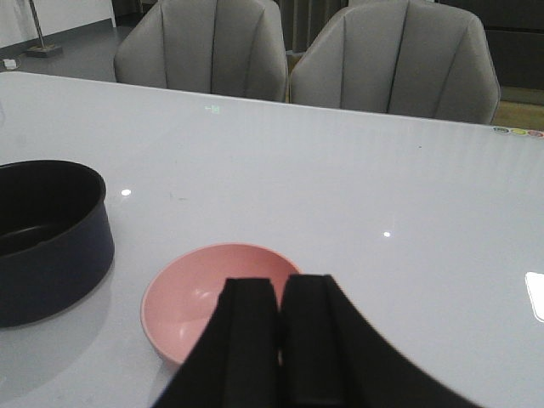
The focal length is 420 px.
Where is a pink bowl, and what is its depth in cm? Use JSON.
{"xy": [196, 292], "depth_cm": 38.2}
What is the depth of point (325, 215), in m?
0.527
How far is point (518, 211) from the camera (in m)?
0.538
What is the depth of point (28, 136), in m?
0.724
